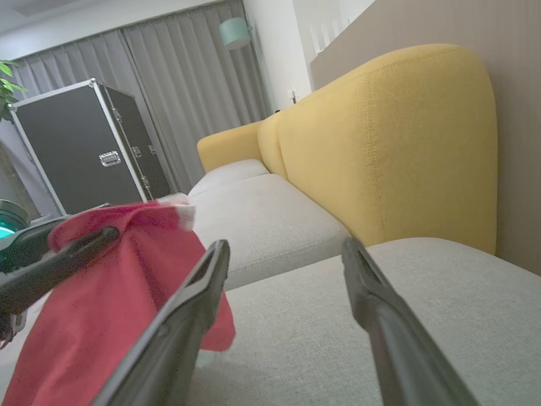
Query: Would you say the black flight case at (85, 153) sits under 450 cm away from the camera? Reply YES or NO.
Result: YES.
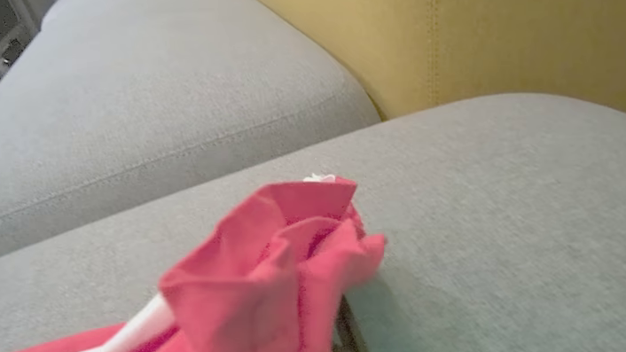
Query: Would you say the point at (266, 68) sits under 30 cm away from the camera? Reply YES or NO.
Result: NO.
